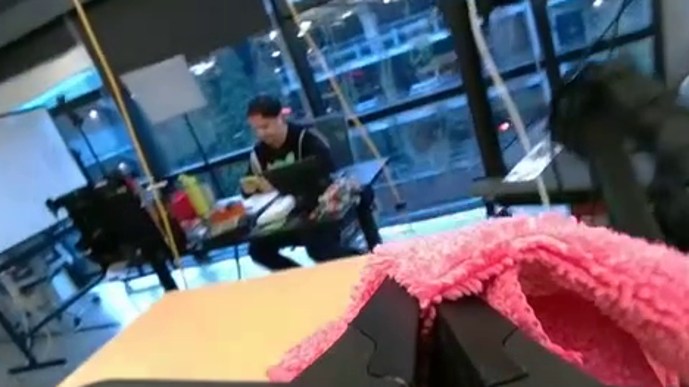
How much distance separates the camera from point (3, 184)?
3.487 m
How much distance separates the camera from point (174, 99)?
3.375 m
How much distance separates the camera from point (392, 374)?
0.060 m
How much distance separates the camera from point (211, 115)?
3.608 m
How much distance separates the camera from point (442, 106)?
3.245 m
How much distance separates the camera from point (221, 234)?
2.200 m
